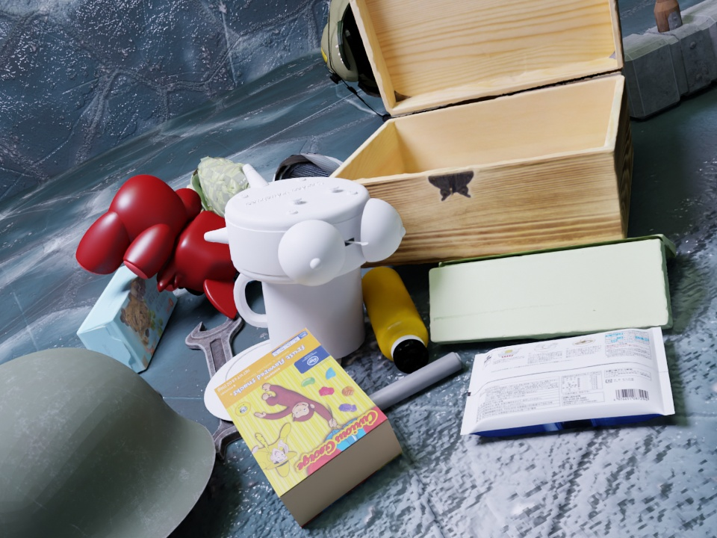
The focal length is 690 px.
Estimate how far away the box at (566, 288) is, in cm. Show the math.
Opposite edges: (429, 302), (667, 280)
True span ≈ 19.6 cm
Span in the image = √((667 - 429)² + (302 - 280)²) = 239 px
Distance = focal length · true span / span in the image = 690 · 19.6 / 239 = 56.6 cm
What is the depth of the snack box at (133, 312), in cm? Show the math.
Opposite edges: (152, 278), (113, 358)
True span ≈ 11.0 cm
Span in the image = √((152 - 113)² + (358 - 278)²) = 89 px
Distance = focal length · true span / span in the image = 690 · 11.0 / 89 = 85.3 cm
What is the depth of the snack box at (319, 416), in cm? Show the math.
Opposite edges: (261, 357), (354, 487)
True span ≈ 12.0 cm
Span in the image = √((354 - 261)² + (487 - 357)²) = 160 px
Distance = focal length · true span / span in the image = 690 · 12.0 / 160 = 51.8 cm
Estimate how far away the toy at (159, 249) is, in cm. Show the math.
Opposite edges: (75, 255), (236, 308)
True span ≈ 20.4 cm
Span in the image = √((236 - 75)² + (308 - 255)²) = 169 px
Distance = focal length · true span / span in the image = 690 · 20.4 / 169 = 83.3 cm
